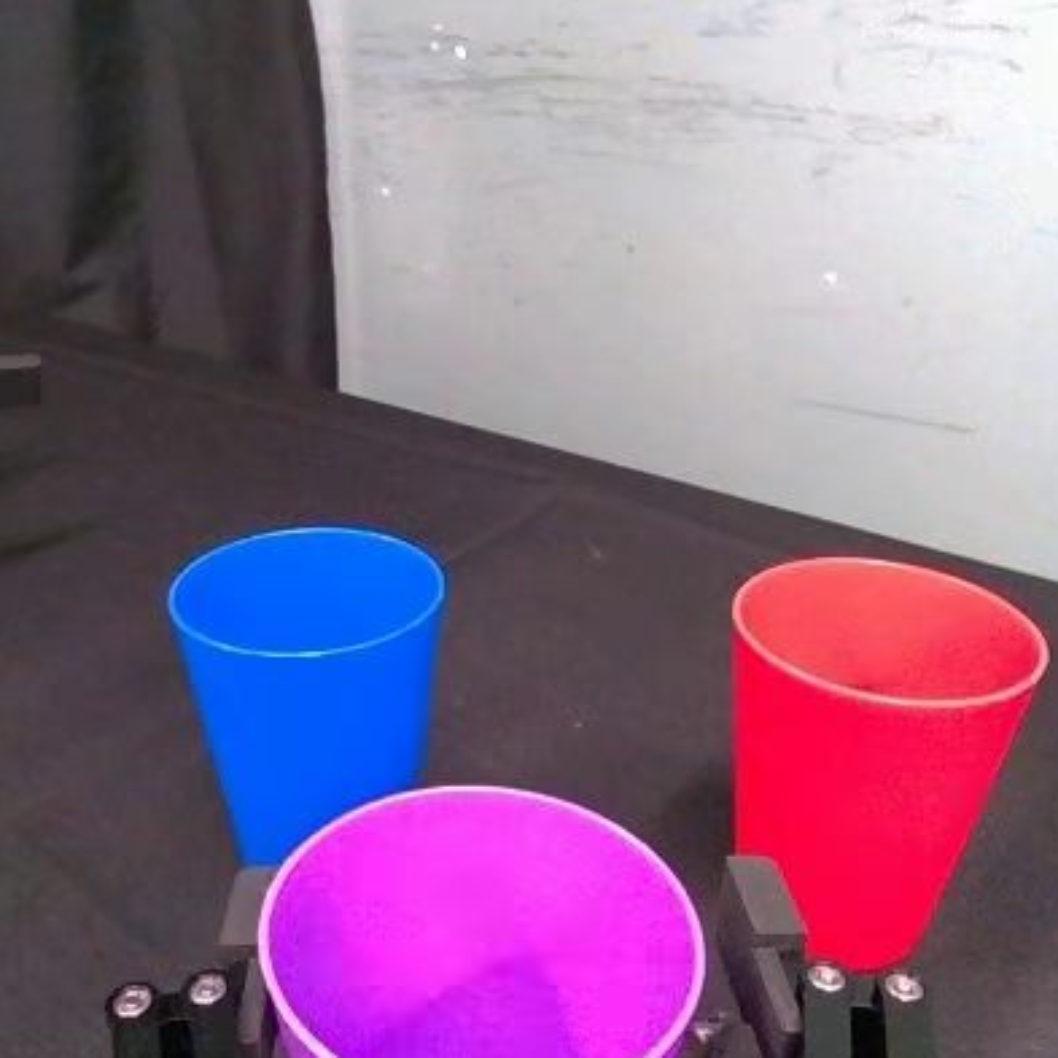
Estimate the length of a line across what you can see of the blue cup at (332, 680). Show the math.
True size ≈ 5.5 cm
Endpoints: (201, 716), (435, 652)
Apparent size = √((435 − 201)² + (716 − 652)²) = 243 px
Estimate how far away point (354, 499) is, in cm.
49.6
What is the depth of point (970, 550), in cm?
71.8
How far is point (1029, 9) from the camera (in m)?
0.592
